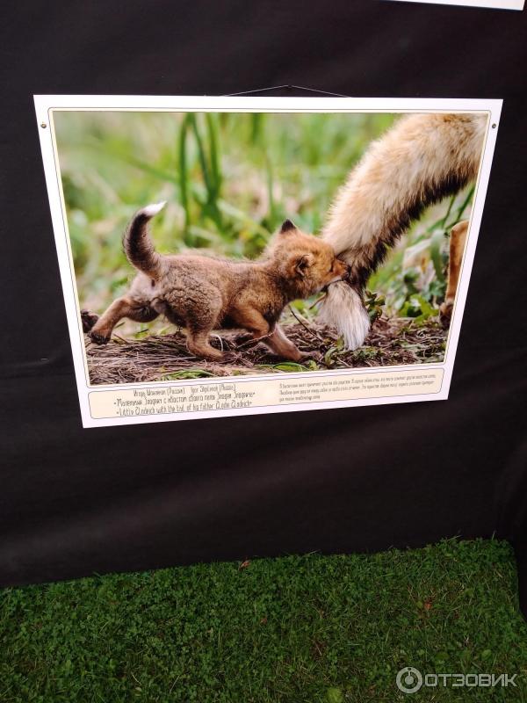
The framed photograph located at <263, 250> is roughly 3ft across.
The estimated depth of the framed photograph located at <263, 250> from the camera is 4ft.
